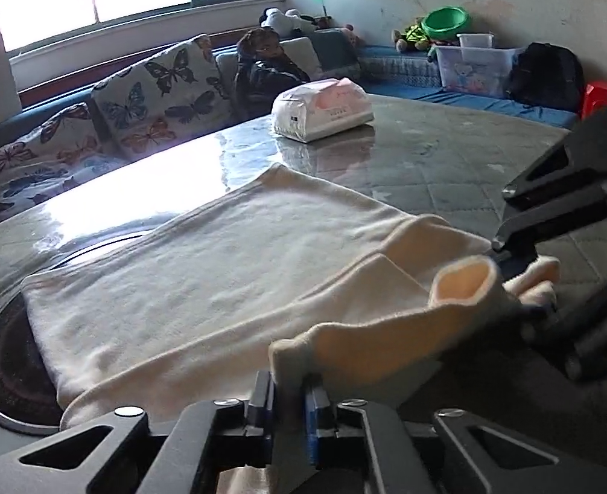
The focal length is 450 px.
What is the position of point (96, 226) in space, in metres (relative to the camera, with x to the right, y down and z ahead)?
(-0.221, -0.024, 0.445)

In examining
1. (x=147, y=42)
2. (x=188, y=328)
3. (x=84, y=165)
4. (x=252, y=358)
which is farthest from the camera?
(x=147, y=42)

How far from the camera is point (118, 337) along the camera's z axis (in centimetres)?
27.3

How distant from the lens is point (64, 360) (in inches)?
9.78

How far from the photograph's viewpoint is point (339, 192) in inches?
15.65

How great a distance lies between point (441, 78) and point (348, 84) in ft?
5.81

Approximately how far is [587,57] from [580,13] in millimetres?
218

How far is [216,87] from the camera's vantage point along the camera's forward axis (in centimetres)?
198.2

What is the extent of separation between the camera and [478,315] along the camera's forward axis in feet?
0.57

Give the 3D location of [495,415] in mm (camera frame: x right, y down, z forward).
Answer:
(89, 76, 184)

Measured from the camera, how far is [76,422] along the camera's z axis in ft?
0.60

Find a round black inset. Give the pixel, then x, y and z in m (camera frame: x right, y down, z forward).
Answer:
[6,369], at (-0.211, 0.085, 0.261)

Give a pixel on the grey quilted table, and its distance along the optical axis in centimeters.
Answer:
[406,164], 47.1 centimeters

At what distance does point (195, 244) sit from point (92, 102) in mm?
1653

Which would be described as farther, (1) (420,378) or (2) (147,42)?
(2) (147,42)

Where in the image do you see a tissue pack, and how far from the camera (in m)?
(324,107), 0.583 m

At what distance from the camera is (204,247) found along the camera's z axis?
36.3cm

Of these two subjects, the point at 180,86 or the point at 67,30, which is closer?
the point at 180,86

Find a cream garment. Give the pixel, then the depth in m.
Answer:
[224,273], 0.327 m

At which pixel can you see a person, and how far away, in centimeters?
(265, 66), 191.6 centimeters

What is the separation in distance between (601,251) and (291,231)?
0.25 m

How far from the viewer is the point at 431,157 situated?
0.48m
